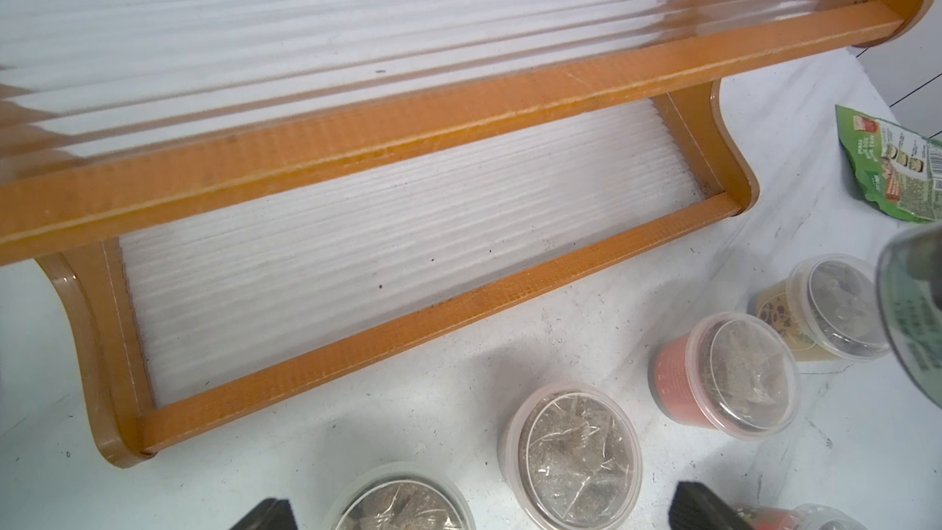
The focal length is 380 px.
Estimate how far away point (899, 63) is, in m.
0.484
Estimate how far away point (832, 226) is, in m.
0.385
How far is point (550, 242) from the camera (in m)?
0.310
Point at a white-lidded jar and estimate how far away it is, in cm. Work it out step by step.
Location: (571, 464)
Edges: (520, 506), (626, 416)
Apparent size = √((626 - 520)² + (506 - 416)²) = 139 px
True size ≈ 7.9 cm
Depth = focal length × true size / apparent size = 380 × 7.9 / 139 = 21.6 cm
